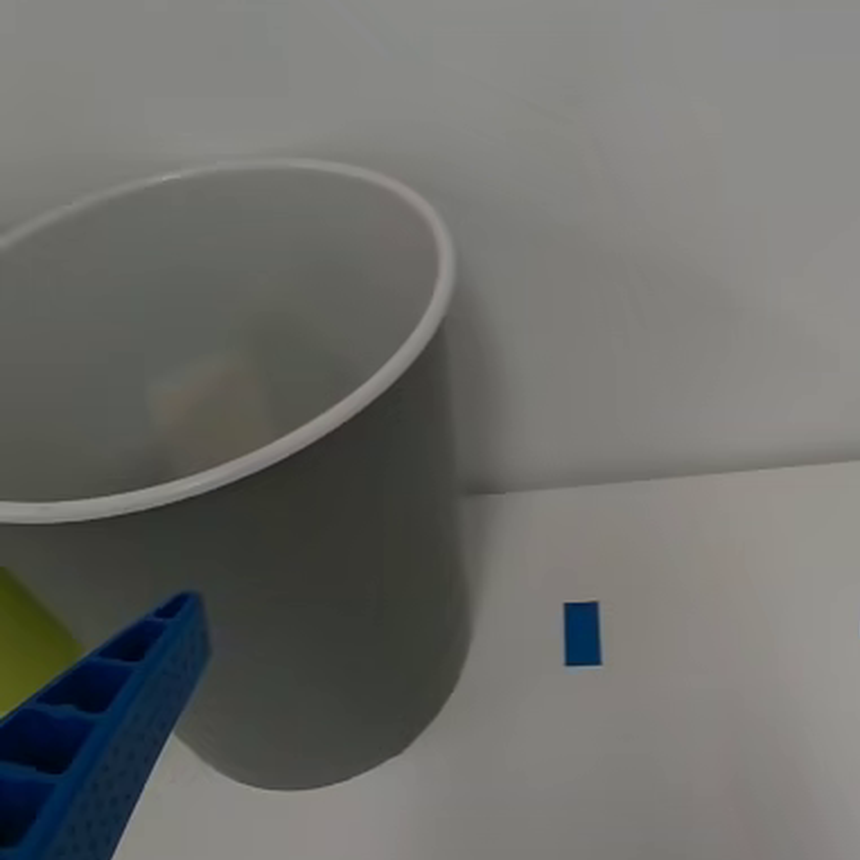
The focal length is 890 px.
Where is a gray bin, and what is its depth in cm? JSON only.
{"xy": [339, 599], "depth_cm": 32.2}
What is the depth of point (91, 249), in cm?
39.0
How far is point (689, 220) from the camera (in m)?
0.43
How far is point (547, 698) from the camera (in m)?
0.43
